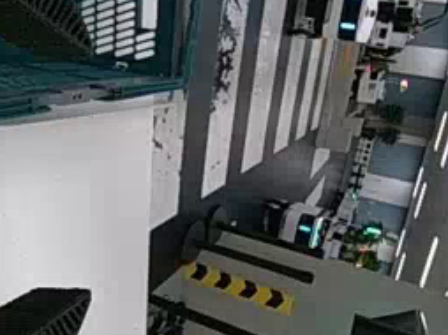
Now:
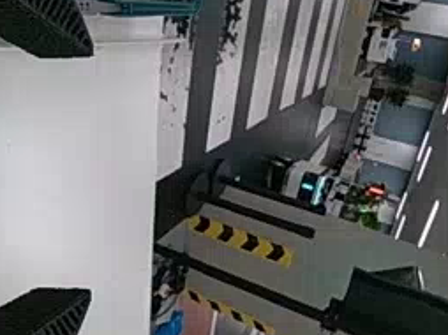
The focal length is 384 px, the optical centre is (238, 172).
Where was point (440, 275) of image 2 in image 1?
[443, 317]
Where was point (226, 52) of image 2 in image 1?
[219, 100]
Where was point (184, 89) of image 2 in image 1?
[178, 137]
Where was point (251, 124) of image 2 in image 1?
[245, 168]
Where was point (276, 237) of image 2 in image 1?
[274, 283]
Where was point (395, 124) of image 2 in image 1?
[389, 161]
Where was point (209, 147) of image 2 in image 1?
[204, 193]
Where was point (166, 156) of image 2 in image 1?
[161, 204]
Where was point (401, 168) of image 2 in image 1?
[397, 205]
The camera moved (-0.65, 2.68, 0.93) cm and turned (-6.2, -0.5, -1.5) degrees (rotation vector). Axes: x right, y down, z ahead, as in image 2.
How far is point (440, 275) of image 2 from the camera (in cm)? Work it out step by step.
Same point in image 1: (443, 317)
Lens distortion: small
Without the rotation = (443, 317) rotated by (6.2, 0.5, 1.5) degrees = (437, 277)
Disparity in x = 437 - 440 = -3 px, too small to triangulate
Depth by eye ≈ 262.4 cm
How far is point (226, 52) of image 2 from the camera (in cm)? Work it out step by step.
Same point in image 1: (219, 100)
Lens distortion: small
Without the rotation = (219, 100) rotated by (6.2, 0.5, 1.5) degrees = (224, 56)
Disparity in y = 56 - 52 = 4 px, too small to triangulate
Depth by eye ≈ 256.3 cm
